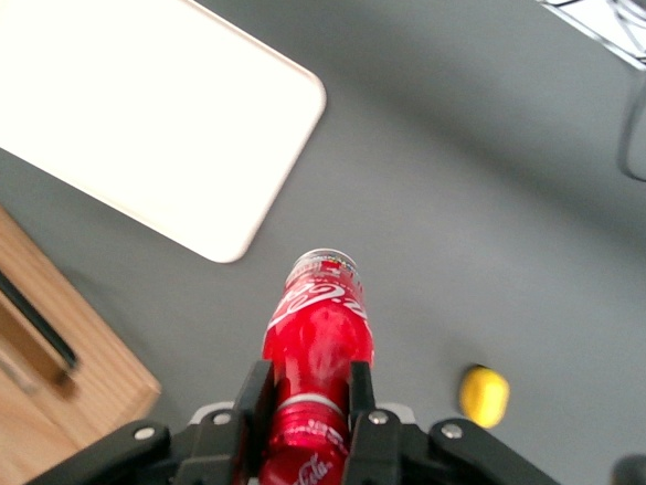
Question: what is distance of the spot at pixel column 455, row 102 to the camera
Answer: around 52.8 cm

Question: what is distance of the spot at pixel column 33, row 367 to the camera
Answer: around 44.2 cm

Question: what is distance of the spot at pixel column 398, row 137 to the camera
Answer: around 53.6 cm

Question: what is distance of the spot at pixel column 282, row 101 to the camera
Answer: around 52.3 cm

Question: what is distance of the spot at pixel column 499, row 106 to the camera
Answer: around 53.0 cm

Question: what is distance of the spot at pixel column 426, row 123 to the camera
Answer: around 53.3 cm

Question: Camera-to-spot at pixel column 613, row 202 range?
Answer: around 55.9 cm

